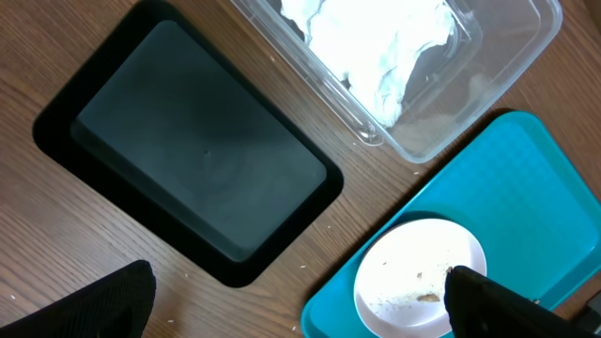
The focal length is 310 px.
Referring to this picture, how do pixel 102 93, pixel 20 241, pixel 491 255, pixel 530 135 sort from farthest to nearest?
pixel 491 255 > pixel 530 135 > pixel 20 241 > pixel 102 93

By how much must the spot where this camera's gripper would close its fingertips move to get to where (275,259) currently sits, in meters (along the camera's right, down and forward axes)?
(-0.034, 0.081, 0.295)

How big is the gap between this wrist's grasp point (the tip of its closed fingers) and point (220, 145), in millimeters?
275

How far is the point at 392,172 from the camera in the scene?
1.267 ft

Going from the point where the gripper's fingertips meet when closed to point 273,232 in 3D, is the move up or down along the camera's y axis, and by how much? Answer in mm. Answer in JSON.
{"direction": "down", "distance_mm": 44}

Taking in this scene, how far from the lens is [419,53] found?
0.347 metres

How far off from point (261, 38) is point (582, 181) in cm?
46.8

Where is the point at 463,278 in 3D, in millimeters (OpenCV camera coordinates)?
(46, 31, 86)

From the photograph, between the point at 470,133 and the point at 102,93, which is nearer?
the point at 102,93

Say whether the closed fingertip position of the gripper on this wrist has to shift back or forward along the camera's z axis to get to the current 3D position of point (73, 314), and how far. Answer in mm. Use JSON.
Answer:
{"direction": "back", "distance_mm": 33}

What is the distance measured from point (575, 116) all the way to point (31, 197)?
676 mm

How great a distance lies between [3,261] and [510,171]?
631 mm

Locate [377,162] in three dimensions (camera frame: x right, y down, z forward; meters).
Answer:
(0.094, -0.009, 0.381)

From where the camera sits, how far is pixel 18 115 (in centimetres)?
31.0

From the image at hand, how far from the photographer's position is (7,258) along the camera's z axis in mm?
343

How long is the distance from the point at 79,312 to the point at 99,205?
0.333m

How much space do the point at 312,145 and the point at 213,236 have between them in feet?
0.532

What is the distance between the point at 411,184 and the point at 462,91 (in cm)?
13.0

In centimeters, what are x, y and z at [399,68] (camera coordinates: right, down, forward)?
(11.0, -11.6, 34.5)

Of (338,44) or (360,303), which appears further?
(360,303)

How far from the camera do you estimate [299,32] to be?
0.327 m

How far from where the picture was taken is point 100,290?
7.1 centimetres

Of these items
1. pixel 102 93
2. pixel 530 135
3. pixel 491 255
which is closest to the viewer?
pixel 102 93

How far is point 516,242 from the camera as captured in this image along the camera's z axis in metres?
0.437

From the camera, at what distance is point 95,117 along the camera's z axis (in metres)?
0.322

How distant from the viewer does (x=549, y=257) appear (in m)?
0.452
